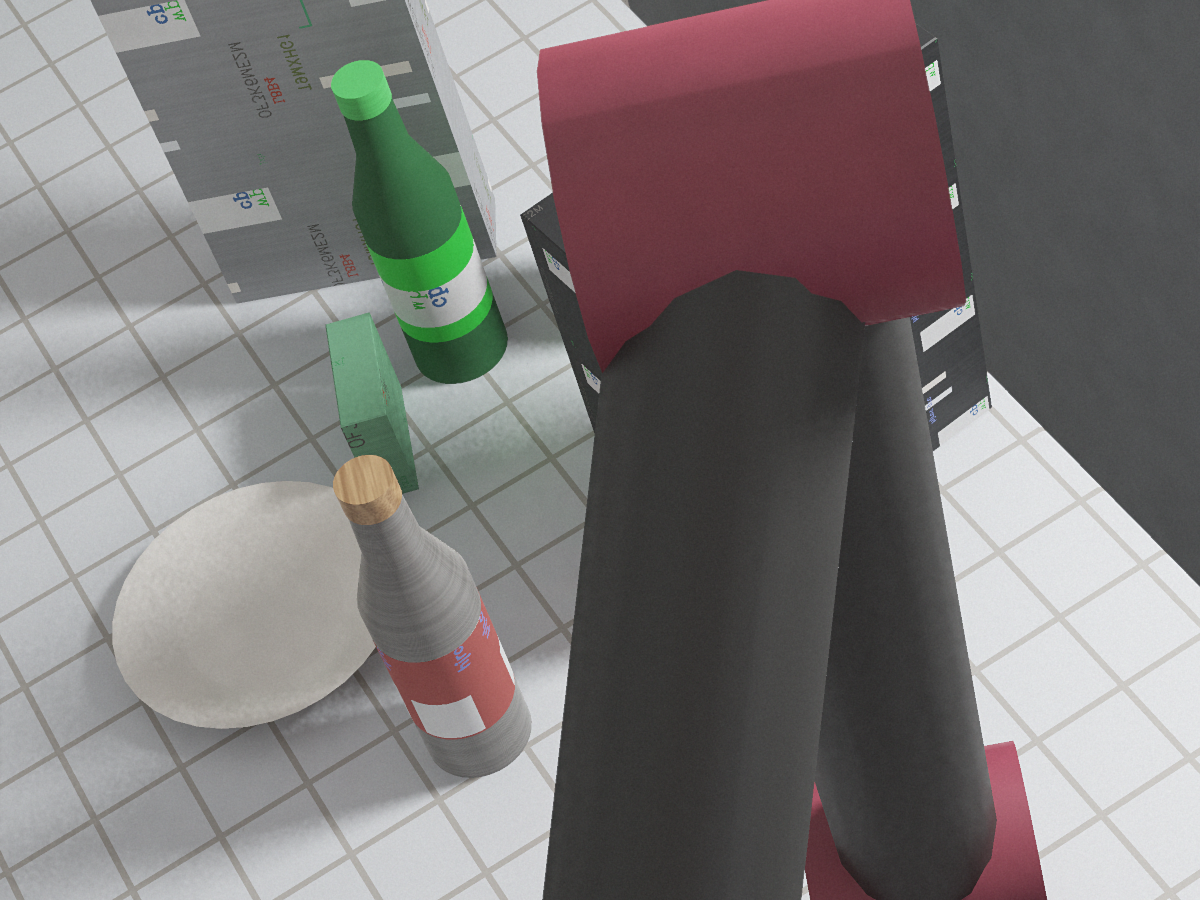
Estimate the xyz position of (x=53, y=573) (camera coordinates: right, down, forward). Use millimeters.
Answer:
(-330, 75, 1567)

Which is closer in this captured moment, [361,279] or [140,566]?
[140,566]

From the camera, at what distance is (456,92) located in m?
1.605

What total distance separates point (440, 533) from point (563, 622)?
105mm

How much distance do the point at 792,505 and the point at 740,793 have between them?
0.251 feet

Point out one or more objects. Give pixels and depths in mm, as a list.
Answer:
- plate (244, 608): 1515 mm
- bottle (431, 629): 1307 mm

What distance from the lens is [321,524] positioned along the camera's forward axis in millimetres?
1531

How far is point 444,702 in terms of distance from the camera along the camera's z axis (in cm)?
135.5

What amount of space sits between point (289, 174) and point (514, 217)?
0.526 ft

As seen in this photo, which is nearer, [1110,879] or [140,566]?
[1110,879]

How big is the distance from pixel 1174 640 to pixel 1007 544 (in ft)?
0.363

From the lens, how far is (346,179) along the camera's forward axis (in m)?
1.592

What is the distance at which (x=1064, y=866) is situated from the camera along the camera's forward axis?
4.287 ft

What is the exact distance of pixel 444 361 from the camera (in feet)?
5.174

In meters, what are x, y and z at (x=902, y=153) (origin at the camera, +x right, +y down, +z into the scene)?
(0.077, -0.076, 0.664)

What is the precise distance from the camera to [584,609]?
70.0 centimetres

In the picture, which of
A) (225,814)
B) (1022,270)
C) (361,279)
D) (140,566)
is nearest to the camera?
(225,814)

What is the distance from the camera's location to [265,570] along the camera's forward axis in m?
1.529
